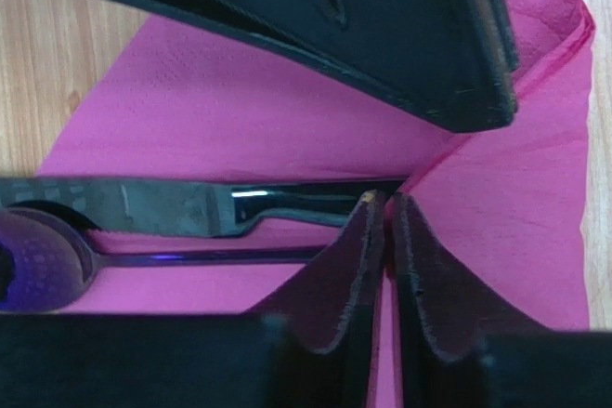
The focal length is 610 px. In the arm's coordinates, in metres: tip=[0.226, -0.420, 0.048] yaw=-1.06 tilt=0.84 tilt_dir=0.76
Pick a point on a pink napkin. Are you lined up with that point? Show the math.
Pink napkin: at (202, 109)
Spot straight below the gripper: (419, 189)
Offset right in the image ≈ -0.071 m
Offset up in the image ≈ 0.023 m
Image right, in the arm's axes = (cos(yaw), sin(yaw)) = (cos(-1.06), sin(-1.06)) = (0.489, -0.872)
Image up, in the arm's axes = (-sin(yaw), cos(yaw)) = (0.872, 0.489)
Move = offset right × image right + offset up × image up = -0.071 × (0.489, -0.872) + 0.023 × (0.872, 0.489) = (-0.015, 0.073) m
Target = tip + move = (0.226, -0.420) + (-0.015, 0.073) = (0.211, -0.347) m
Length of the move = √((-0.015)² + 0.073²) = 0.075 m
Lined up (within 0.02 m)? 0.075 ≥ 0.02, so no
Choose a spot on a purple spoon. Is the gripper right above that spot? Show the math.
Purple spoon: at (30, 262)
Spot straight below the gripper: (419, 189)
Offset right in the image ≈ -0.124 m
Offset up in the image ≈ -0.028 m
Image right, in the arm's axes = (cos(yaw), sin(yaw)) = (cos(-1.06), sin(-1.06)) = (0.489, -0.872)
Image up, in the arm's axes = (-sin(yaw), cos(yaw)) = (0.872, 0.489)
Move = offset right × image right + offset up × image up = -0.124 × (0.489, -0.872) + (-0.028) × (0.872, 0.489) = (-0.085, 0.094) m
Target = tip + move = (0.226, -0.420) + (-0.085, 0.094) = (0.141, -0.326) m
Length of the move = √((-0.085)² + 0.094²) = 0.127 m
Lined up (within 0.02 m)? 0.127 ≥ 0.02, so no
